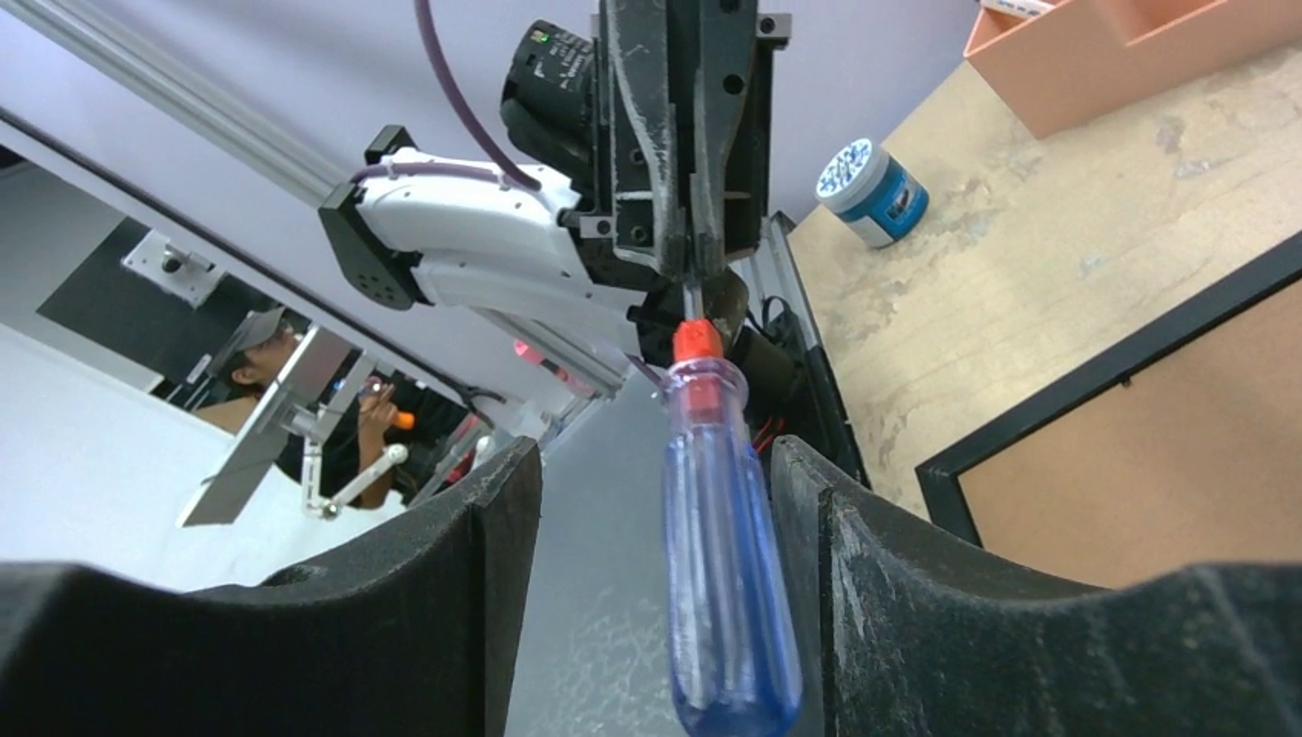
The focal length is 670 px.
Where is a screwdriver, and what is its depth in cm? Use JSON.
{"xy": [734, 660], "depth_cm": 9.8}
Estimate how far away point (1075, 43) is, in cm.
40.8
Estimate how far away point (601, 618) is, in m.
0.612
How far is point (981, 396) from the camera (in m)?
0.401
